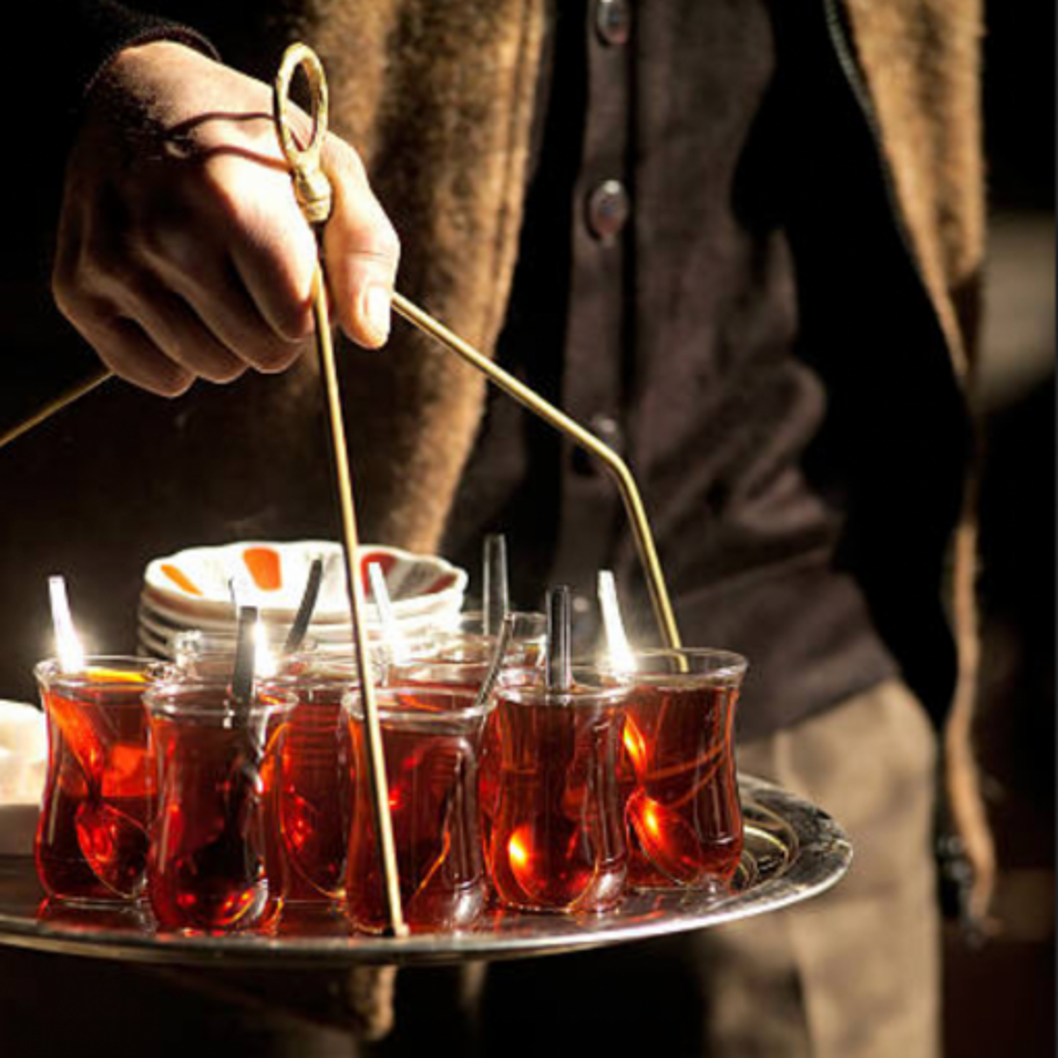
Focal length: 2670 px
Prompt: Say the depth of the point at (17, 347).
(1) 4349 mm
(2) 1333 mm
(3) 1977 mm
(4) 2932 mm
Response: (2) 1333 mm

Prompt: In this image, which is closer: the stack of white saucer or the tulip-shaped tea glass seen at (96, 778)?
(1) the stack of white saucer
(2) the tulip-shaped tea glass
Response: (2) the tulip-shaped tea glass

Prompt: i need the depth for the metal ring loop
(1) 521 mm
(2) 2362 mm
(3) 1427 mm
(4) 862 mm
Response: (4) 862 mm

